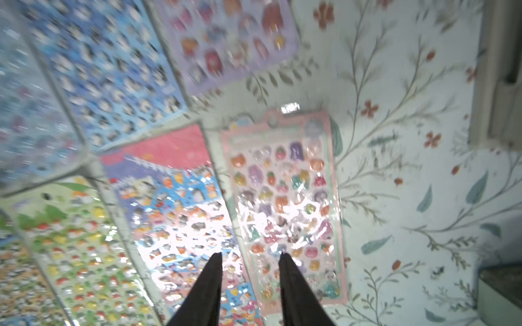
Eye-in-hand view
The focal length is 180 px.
- quick check: the pink sheet at [285, 203] left or right of the tool tip
= right
- distance gripper fingertips→the red-and-blue sheet at [175, 197]? [centimetres] Leave out the unit.
= 11.0
- Approach-axis distance from fingertips to the pink sheet at [285, 203], please. [centimetres] Leave out the unit.
= 7.6
